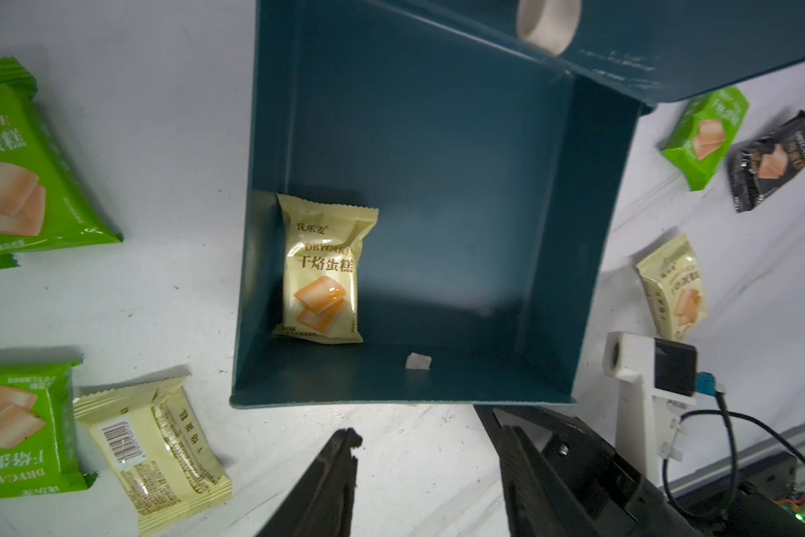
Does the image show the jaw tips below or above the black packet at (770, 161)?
below
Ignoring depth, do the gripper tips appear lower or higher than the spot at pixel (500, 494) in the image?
higher
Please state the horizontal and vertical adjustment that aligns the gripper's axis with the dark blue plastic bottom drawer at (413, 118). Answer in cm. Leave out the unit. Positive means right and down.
(-0.2, -8.2)
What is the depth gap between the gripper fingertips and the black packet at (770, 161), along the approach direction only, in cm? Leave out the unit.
19.6
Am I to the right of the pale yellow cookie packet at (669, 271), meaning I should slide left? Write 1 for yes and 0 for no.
0
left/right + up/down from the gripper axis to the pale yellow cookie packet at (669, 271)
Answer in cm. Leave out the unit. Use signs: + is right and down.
(21.1, 2.7)
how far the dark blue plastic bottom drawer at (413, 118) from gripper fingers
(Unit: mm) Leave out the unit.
164
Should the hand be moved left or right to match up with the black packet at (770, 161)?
right
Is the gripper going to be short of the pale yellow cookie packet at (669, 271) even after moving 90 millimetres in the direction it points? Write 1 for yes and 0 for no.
1
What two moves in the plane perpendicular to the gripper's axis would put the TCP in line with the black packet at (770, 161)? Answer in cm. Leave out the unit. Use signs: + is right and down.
(29.3, -5.1)
